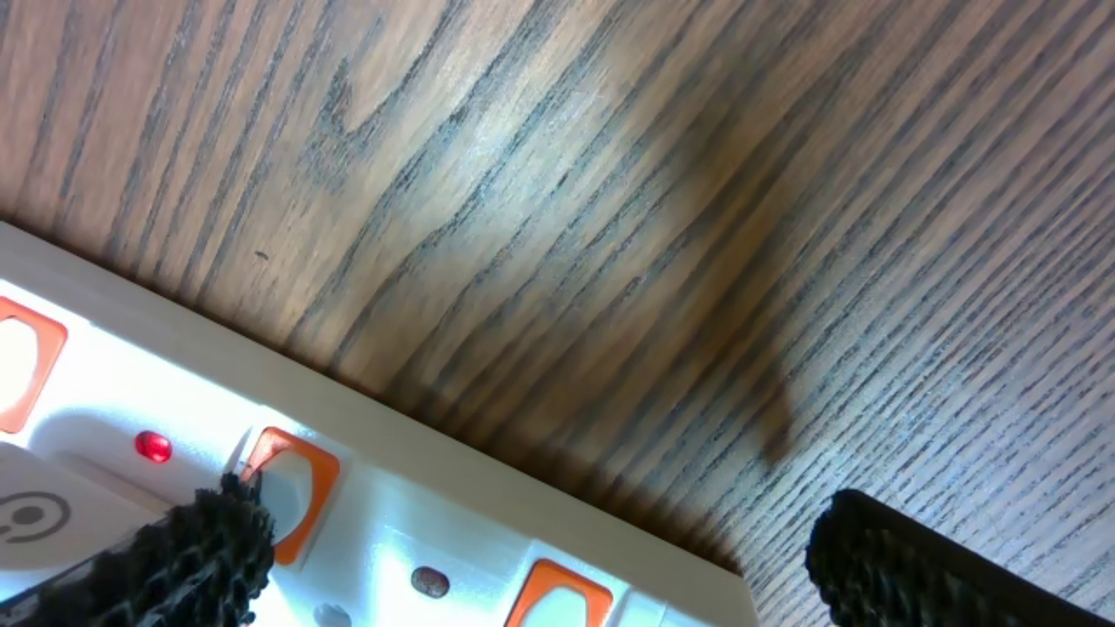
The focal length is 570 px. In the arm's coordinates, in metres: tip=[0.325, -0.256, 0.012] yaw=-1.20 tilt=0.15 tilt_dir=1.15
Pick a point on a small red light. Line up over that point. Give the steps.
Small red light: at (152, 444)
Where the gripper would land: (564, 445)
Gap right in the image ≈ -0.072 m
Gap up in the image ≈ 0.009 m
Image right, in the arm's axes = (cos(yaw), sin(yaw)) = (cos(-1.20), sin(-1.20)) = (0.362, -0.932)
Image up, in the arm's axes = (-sin(yaw), cos(yaw)) = (0.932, 0.362)
Move = gap right * image right + gap up * image up = -0.072 * (0.362, -0.932) + 0.009 * (0.932, 0.362) = (-0.018, 0.070) m
New position = tip + move = (0.325, -0.256) + (-0.018, 0.070) = (0.307, -0.186) m
Length of the move = sqrt((-0.018)^2 + 0.070^2) = 0.072 m
Already lined up (within 0.02 m)? 0.072 >= 0.02, so no
